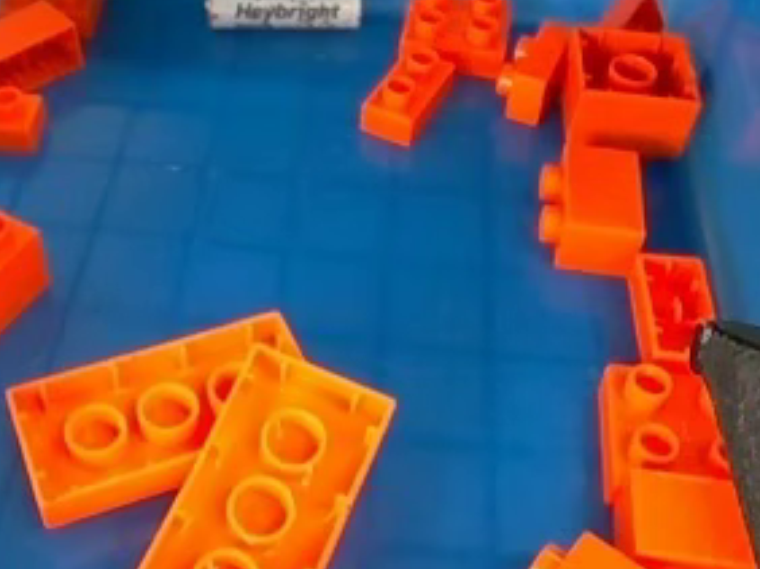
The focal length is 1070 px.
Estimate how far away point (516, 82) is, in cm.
28.5
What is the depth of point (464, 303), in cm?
24.8
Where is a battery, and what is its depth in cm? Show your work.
Pixel: (281, 12)
Endpoints: (206, 6), (359, 6)
Size in pixels = 359 - 206 = 153 px
True size ~ 4.6 cm
Depth = focal length * true size / size in pixels = 1070 * 4.6 / 153 = 32.2 cm
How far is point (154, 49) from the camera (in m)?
0.316
